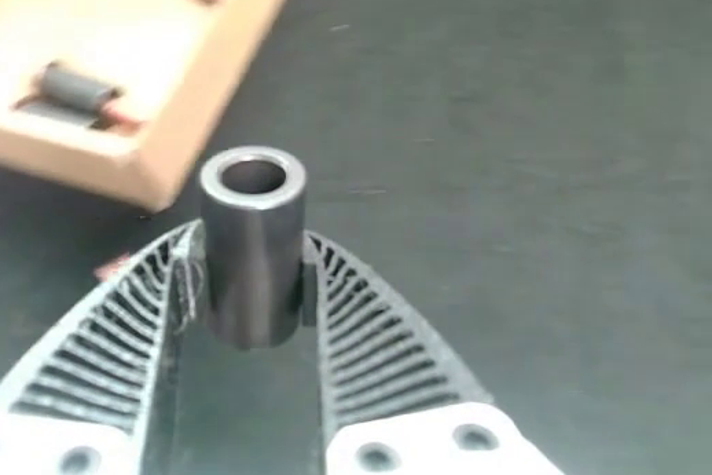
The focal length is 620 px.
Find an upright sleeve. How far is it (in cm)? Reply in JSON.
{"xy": [252, 219], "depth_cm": 10.9}
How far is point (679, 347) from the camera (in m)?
0.18
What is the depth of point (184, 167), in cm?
25.5
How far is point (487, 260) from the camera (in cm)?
20.8
